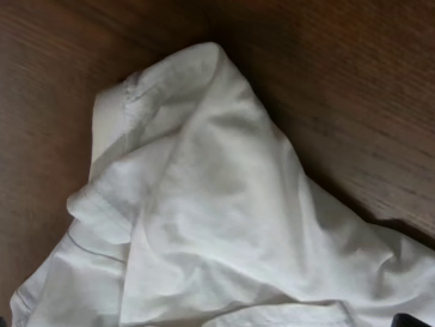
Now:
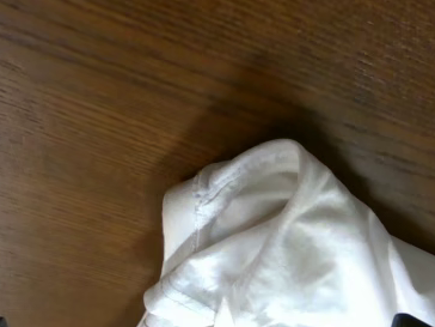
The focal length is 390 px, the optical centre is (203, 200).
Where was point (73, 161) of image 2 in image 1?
hidden
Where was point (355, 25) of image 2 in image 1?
out of view
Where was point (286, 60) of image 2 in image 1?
[382, 94]
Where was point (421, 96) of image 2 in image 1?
out of view
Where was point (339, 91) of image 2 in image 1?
[421, 123]
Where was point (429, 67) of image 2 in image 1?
out of view
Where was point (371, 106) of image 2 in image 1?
out of view
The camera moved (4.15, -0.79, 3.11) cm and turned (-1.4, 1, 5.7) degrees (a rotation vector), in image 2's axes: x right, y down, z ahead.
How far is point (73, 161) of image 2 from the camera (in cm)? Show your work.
Match in image 1: hidden, so can't triangulate
Estimated depth ≈ 16.6 cm
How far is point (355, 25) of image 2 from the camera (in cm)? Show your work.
Match in image 1: out of view, so can't triangulate
Estimated depth ≈ 13.3 cm
